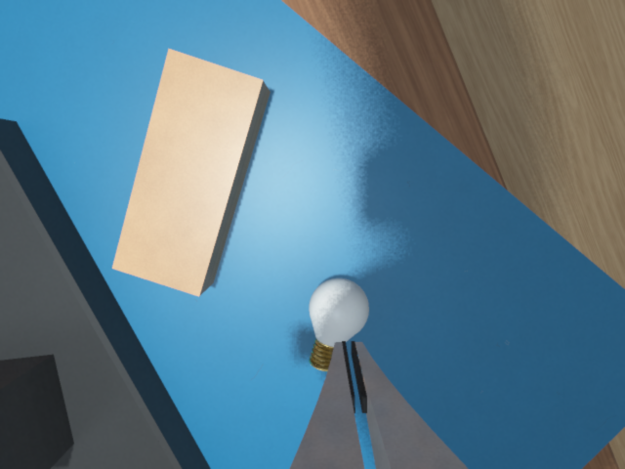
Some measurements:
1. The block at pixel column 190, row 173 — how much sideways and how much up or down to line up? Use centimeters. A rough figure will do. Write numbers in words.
Left by seven centimetres / up by seven centimetres.
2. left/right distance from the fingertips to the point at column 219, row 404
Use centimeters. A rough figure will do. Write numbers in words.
Left by seven centimetres.
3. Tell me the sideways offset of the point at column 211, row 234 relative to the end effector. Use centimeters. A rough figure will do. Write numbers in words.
Left by six centimetres.
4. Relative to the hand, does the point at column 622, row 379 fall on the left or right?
Right.
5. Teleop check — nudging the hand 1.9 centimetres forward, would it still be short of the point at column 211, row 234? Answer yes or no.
Yes.
